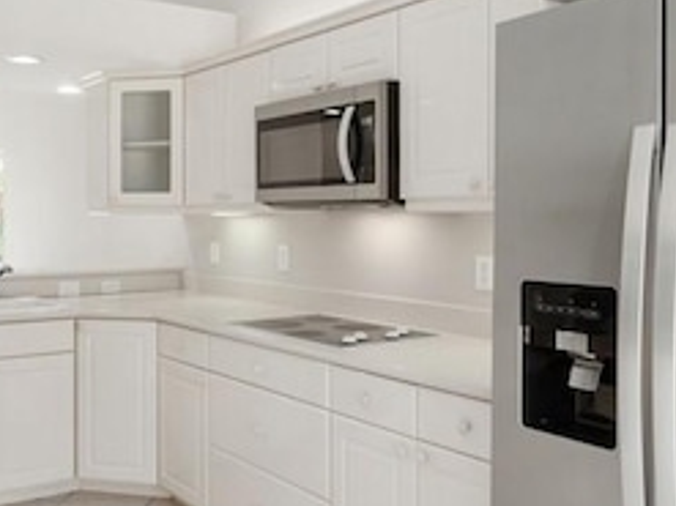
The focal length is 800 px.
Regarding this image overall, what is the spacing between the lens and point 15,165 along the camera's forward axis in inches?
262

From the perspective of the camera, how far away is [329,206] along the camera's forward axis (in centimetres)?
318

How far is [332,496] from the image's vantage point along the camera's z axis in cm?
271

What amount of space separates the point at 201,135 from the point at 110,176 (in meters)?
0.60

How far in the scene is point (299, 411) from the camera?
285cm

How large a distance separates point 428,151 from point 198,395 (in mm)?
1470

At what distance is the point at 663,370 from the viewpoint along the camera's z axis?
153 centimetres

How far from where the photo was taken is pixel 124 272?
173 inches

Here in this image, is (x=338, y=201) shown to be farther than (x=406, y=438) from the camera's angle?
Yes

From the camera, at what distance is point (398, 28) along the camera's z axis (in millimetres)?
2849

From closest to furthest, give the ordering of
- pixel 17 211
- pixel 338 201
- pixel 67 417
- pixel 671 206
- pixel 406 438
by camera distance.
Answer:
pixel 671 206 < pixel 406 438 < pixel 338 201 < pixel 67 417 < pixel 17 211

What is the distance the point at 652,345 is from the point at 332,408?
135 centimetres

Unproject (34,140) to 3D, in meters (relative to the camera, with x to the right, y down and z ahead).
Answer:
(-2.52, -0.93, 6.32)

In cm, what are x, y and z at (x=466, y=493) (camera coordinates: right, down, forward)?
(33, 65, 224)

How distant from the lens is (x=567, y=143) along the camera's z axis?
1.74 m

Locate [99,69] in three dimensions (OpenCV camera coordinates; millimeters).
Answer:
(-1295, -990, 4165)

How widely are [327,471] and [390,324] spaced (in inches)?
32.8

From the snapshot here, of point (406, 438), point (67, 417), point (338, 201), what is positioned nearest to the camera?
point (406, 438)

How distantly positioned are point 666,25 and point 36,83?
3891mm

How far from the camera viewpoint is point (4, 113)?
6.80 m

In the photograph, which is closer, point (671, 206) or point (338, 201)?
point (671, 206)

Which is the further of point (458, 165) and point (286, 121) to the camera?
point (286, 121)

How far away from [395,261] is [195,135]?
1.24 metres
